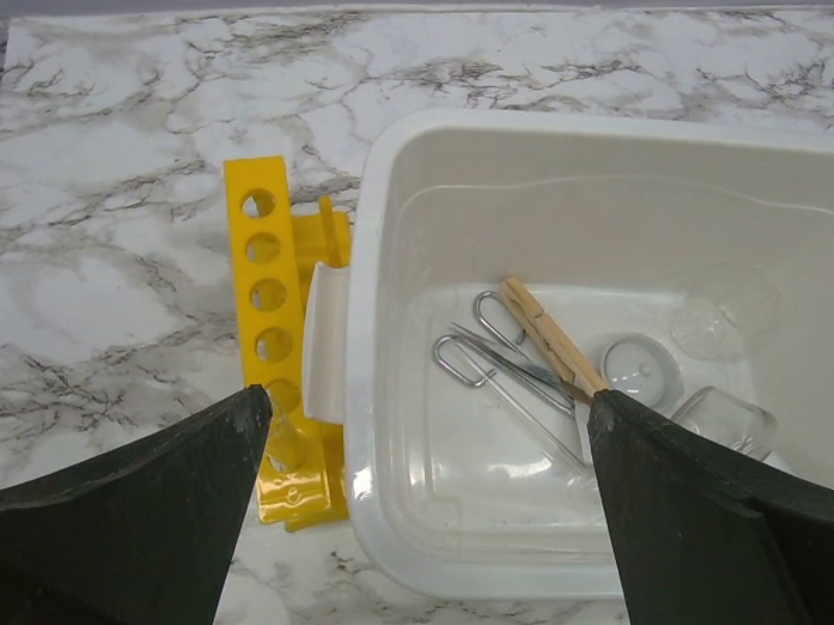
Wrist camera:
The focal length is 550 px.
1. Quick one: lateral offset from the jaws to the tan wooden stick seen at (x=567, y=359)? Answer in a sentence.
In the left-right direction, the tan wooden stick seen at (x=567, y=359) is displaced from the claw by 91 mm right.
2. How far is the white tub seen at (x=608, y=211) from where the fingertips are? Answer in a sentence.
Measured from the fingertips, the white tub is 239 mm away.
3. Is the gripper currently to the right of the yellow holed rack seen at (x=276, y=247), so that it must move left? Reply YES or NO.
YES
